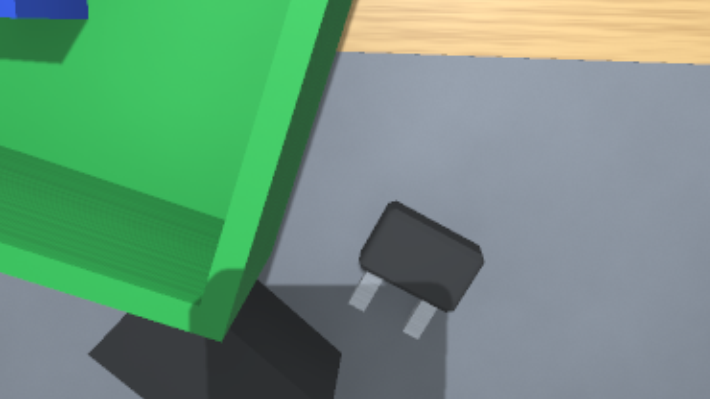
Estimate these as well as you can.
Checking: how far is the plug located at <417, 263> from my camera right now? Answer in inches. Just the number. 8.6
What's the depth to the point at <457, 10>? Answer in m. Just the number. 0.211
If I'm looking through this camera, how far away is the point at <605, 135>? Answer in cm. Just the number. 21.7
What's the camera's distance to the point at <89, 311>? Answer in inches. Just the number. 9.7
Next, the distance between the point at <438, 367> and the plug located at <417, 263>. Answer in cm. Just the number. 5.0
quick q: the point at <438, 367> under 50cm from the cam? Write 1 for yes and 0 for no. 1
